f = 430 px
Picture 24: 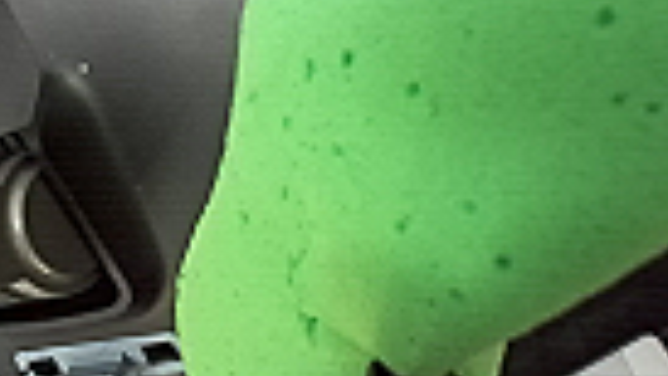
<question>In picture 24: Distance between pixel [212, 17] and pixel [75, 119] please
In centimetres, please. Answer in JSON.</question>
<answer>{"answer_cm": 16.2}</answer>
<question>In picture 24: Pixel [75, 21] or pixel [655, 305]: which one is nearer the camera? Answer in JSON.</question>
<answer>{"answer": "pixel [75, 21]"}</answer>
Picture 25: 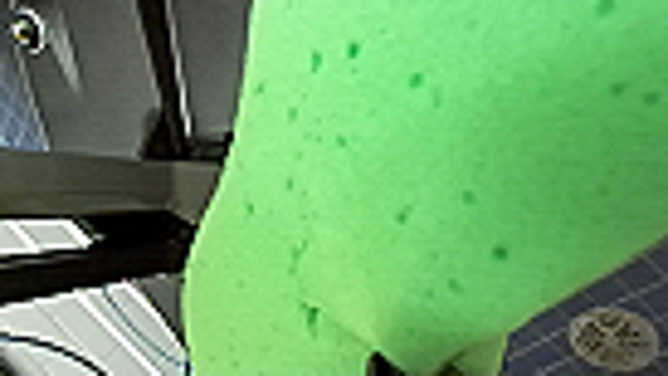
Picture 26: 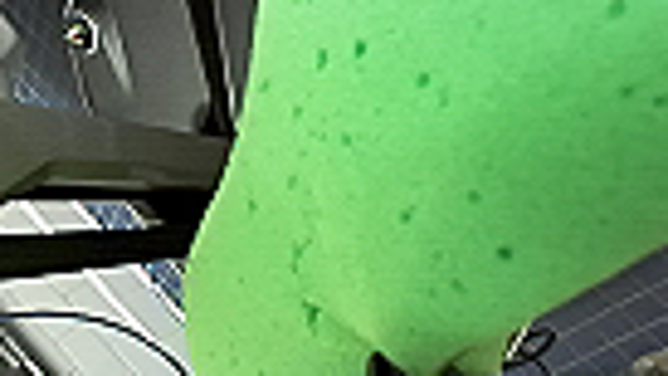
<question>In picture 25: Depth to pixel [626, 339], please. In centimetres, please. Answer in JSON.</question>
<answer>{"answer_cm": 62.8}</answer>
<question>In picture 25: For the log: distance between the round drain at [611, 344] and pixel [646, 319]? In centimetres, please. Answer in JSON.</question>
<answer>{"answer_cm": 6.4}</answer>
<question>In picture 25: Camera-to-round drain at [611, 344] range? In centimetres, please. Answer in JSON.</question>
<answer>{"answer_cm": 64.0}</answer>
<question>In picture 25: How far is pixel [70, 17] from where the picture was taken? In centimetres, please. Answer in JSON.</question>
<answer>{"answer_cm": 46.4}</answer>
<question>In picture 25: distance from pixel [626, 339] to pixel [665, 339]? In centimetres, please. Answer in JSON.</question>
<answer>{"answer_cm": 4.8}</answer>
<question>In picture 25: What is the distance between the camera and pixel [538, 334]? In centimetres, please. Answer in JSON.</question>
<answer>{"answer_cm": 67.9}</answer>
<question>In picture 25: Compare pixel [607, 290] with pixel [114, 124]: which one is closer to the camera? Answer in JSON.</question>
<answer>{"answer": "pixel [114, 124]"}</answer>
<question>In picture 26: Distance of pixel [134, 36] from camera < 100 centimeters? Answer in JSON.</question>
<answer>{"answer": true}</answer>
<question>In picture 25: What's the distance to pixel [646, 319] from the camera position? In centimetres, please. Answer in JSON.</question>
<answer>{"answer_cm": 60.6}</answer>
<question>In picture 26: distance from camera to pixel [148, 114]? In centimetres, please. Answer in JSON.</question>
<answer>{"answer_cm": 51.5}</answer>
